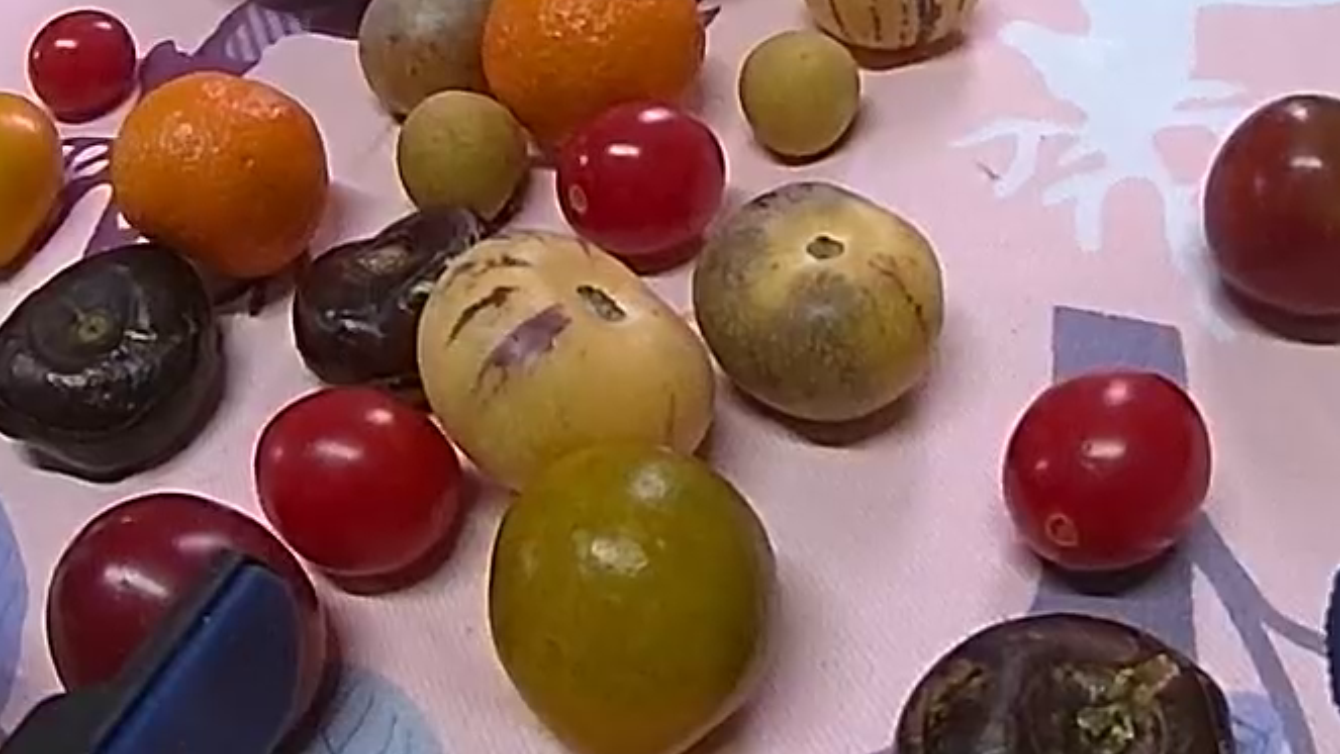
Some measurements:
Stitching this image onto the right end of a panorama, would the red cherry tomato at pixel (1108, 465) sit nearer the stitch line than the far edge? No.
To slip past the red cherry tomato at pixel (1108, 465) without contact, should the gripper travel along the right or left part of the frame? Left.
